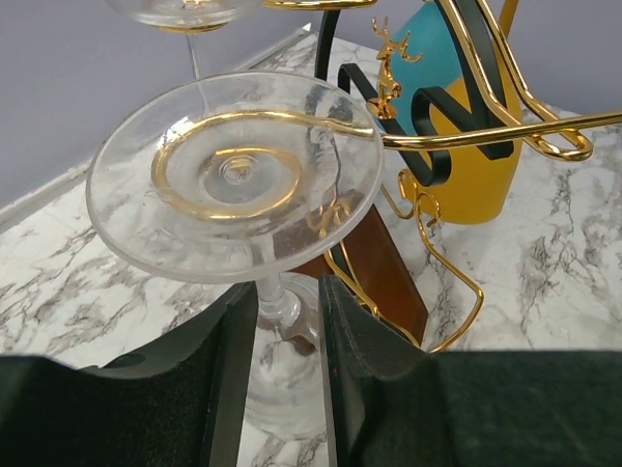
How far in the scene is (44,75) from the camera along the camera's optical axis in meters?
0.44

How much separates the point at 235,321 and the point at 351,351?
0.04 meters

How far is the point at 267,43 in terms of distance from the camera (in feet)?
2.44

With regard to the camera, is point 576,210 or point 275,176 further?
point 576,210

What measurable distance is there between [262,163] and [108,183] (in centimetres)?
4.3

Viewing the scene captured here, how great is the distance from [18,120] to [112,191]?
44.4cm

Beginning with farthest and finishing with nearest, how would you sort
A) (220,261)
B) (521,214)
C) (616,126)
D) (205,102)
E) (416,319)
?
(616,126), (521,214), (416,319), (205,102), (220,261)

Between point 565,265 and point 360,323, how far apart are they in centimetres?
42.4

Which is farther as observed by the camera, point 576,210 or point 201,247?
point 576,210

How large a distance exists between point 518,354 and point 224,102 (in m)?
0.12

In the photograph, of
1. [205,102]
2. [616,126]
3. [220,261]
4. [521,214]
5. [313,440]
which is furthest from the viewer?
[616,126]

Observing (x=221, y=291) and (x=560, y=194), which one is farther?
(x=560, y=194)

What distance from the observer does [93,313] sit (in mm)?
375

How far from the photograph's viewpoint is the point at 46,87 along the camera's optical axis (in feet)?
1.48

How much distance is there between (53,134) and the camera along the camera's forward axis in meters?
0.48

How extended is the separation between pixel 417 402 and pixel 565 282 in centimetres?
45.9

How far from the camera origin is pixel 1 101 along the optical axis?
0.42 meters

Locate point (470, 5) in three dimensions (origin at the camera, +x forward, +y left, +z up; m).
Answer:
(0.161, -0.063, 0.090)

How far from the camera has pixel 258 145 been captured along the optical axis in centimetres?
12.2

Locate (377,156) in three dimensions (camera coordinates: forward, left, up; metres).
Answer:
(0.112, -0.018, 0.021)

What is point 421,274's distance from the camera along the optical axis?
0.42 metres

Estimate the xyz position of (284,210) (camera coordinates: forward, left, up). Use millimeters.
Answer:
(108, 7, 6)

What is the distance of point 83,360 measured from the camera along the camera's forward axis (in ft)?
1.13
